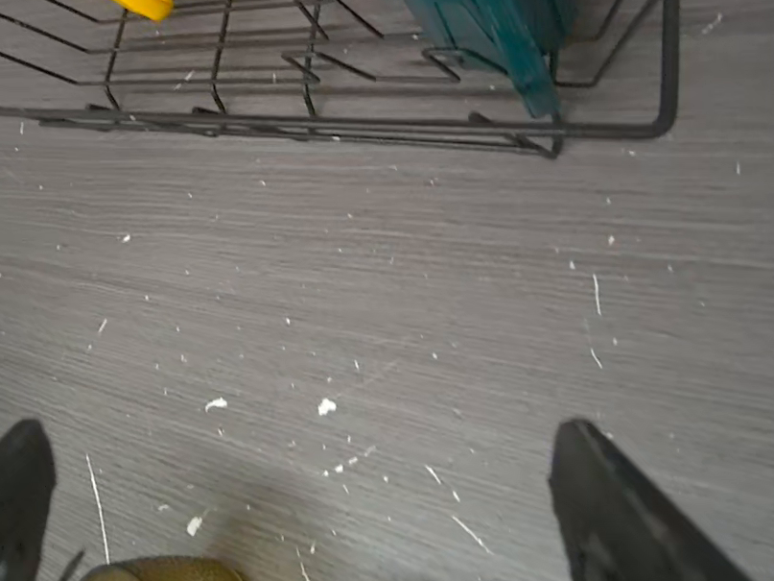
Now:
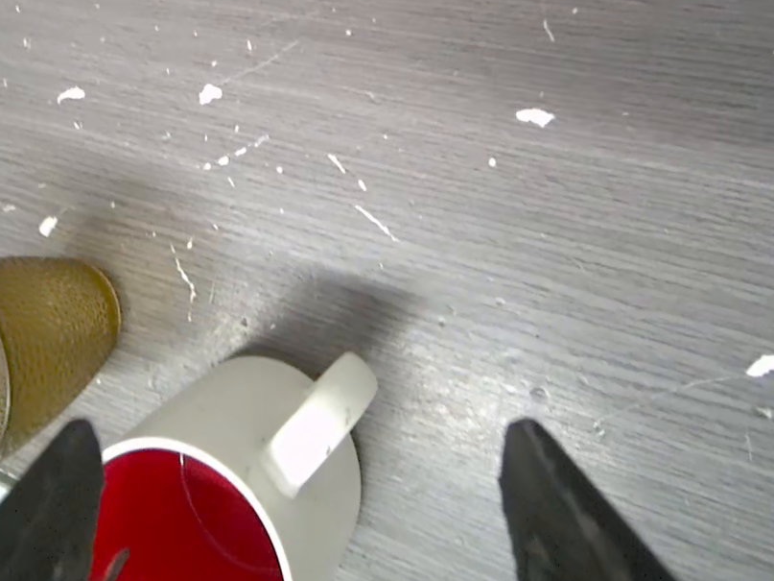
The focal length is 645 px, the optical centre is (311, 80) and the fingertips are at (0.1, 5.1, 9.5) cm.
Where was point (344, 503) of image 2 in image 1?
out of view
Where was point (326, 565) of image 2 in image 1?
out of view
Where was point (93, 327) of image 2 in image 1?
out of view
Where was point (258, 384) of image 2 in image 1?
out of view
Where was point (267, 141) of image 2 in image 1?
[374, 451]
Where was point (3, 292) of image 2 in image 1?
out of view
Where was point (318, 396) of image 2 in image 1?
out of view
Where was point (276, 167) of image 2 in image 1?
[383, 476]
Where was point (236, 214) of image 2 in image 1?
[351, 521]
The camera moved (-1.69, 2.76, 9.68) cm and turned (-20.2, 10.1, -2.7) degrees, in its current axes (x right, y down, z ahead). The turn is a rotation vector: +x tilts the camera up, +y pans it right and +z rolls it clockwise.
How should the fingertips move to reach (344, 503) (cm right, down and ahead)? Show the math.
Same point in image 1: out of view, so can't triangulate
Estimated depth ≈ 23.0 cm
Right of the camera ≈ 1.2 cm
Down from the camera ≈ 14.0 cm
Offset = (right, down, depth) - fingertips = (1.2, 14.0, 23.0) - (0.1, 5.1, 9.5) = (1.1, 8.9, 13.5) cm
Between the fingers? no
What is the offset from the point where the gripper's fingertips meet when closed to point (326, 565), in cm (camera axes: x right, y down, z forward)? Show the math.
Same point in image 1: out of view, so can't triangulate
Estimated depth ≈ 20.3 cm
Right of the camera ≈ 0.5 cm
Down from the camera ≈ 14.2 cm
Offset = (right, down, depth) - fingertips = (0.5, 14.2, 20.3) - (0.1, 5.1, 9.5) = (0.4, 9.1, 10.8) cm
Between the fingers? no
